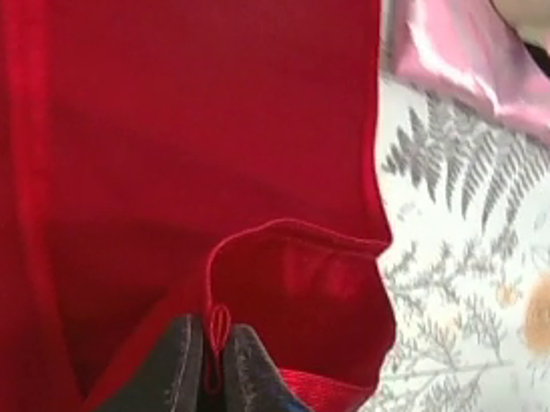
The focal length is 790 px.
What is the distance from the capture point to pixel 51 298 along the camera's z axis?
10.35 inches

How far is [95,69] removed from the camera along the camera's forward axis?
0.269 meters

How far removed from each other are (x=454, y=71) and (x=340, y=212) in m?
0.083

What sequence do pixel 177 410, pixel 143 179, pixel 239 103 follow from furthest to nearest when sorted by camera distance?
1. pixel 239 103
2. pixel 143 179
3. pixel 177 410

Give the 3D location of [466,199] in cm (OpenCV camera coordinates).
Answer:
(9.6, -0.3, 40.4)

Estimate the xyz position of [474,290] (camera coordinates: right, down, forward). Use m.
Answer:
(0.103, 0.044, 0.415)

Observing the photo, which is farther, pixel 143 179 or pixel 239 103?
pixel 239 103

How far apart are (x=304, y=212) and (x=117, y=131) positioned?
0.304 ft

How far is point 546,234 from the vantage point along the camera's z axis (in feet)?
1.481

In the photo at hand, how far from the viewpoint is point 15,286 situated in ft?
0.833

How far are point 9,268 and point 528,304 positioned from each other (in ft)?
0.991

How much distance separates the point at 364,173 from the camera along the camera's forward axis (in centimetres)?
35.2

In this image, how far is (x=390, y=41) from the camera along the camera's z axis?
1.174ft

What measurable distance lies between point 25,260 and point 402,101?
7.55 inches

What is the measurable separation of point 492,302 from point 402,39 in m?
0.157

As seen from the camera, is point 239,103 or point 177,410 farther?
point 239,103

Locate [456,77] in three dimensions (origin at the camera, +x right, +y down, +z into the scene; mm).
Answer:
(81, -57, 363)

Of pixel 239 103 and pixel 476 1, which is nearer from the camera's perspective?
pixel 239 103

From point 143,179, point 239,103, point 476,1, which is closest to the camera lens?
point 143,179

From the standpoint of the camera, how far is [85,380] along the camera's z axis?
0.272 meters

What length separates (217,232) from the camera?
305mm

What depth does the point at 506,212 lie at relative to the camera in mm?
426

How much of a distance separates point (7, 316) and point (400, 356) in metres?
0.202
